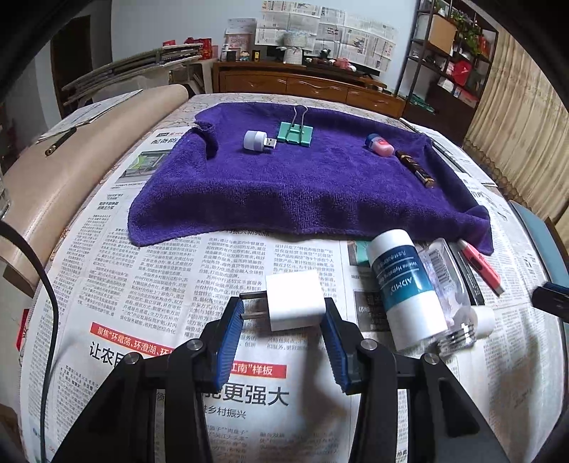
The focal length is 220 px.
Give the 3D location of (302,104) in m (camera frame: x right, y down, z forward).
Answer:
(0.045, -0.308, 0.396)

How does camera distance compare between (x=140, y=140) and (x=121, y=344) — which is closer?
(x=121, y=344)

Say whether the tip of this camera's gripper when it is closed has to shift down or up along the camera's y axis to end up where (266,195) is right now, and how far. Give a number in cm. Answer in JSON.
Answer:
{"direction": "up", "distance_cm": 6.9}

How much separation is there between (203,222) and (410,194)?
0.220 meters

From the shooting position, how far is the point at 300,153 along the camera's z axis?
237 millimetres

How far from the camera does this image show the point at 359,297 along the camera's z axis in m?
0.138

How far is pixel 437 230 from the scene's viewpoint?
16.1cm

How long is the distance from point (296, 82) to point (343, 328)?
2.091m

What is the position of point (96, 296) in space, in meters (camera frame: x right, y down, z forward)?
(-0.135, 0.036, 0.115)

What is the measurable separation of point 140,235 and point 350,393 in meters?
0.172

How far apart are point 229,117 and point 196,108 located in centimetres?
17.1

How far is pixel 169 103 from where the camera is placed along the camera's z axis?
1.065 ft

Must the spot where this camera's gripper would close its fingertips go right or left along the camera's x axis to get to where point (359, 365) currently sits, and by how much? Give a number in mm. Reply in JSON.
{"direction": "right", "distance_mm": 29}

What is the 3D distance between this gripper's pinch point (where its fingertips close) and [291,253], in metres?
0.041

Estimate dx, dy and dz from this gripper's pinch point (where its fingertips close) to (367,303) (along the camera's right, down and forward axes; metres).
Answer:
(0.059, 0.003, 0.006)

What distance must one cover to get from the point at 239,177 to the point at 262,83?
1946 millimetres

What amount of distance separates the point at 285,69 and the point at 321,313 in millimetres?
2121

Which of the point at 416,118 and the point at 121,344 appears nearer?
the point at 121,344

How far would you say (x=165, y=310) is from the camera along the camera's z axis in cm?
12.0

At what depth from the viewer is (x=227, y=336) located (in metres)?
0.084

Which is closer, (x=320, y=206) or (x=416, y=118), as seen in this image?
(x=320, y=206)

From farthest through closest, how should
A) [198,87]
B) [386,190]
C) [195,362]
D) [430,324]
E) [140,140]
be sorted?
1. [198,87]
2. [140,140]
3. [386,190]
4. [430,324]
5. [195,362]

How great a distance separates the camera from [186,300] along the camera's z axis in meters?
0.126

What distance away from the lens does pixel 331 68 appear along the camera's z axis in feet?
4.605

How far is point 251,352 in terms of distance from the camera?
0.367ft

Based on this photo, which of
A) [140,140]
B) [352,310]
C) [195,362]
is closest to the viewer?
[195,362]

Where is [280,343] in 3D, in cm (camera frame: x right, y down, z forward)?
(0.0, 5.5, 11.7)
